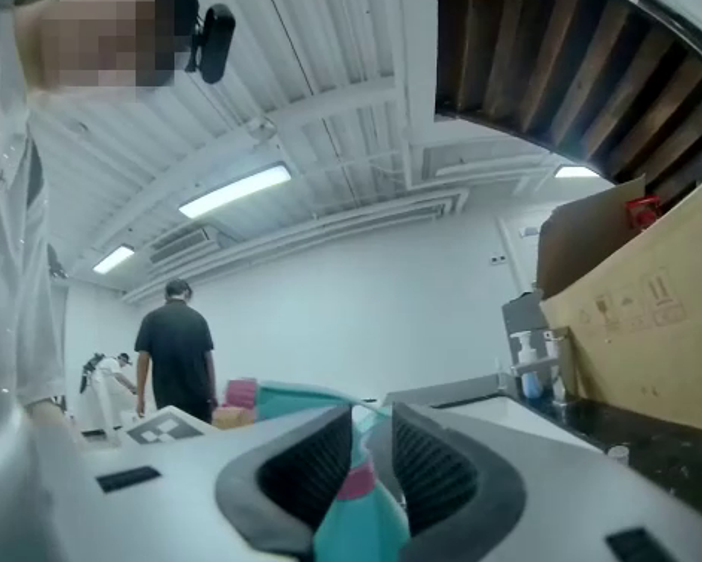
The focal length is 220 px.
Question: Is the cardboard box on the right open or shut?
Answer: The cardboard box is open, with a flap sticking up.

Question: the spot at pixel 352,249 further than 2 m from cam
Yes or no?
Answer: yes

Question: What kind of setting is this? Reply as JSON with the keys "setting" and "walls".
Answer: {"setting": "indoor room", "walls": "white"}

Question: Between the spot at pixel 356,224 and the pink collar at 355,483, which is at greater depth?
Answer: the spot at pixel 356,224

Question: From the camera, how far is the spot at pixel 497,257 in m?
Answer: 2.33 m

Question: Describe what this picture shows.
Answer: A gripper's dark jaws are around a teal and pink spray bottle in a white room, with people in the background and a cardboard box on a counter to the right.

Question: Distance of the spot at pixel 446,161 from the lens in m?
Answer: 2.11 m

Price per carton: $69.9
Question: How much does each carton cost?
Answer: $69.9 per carton

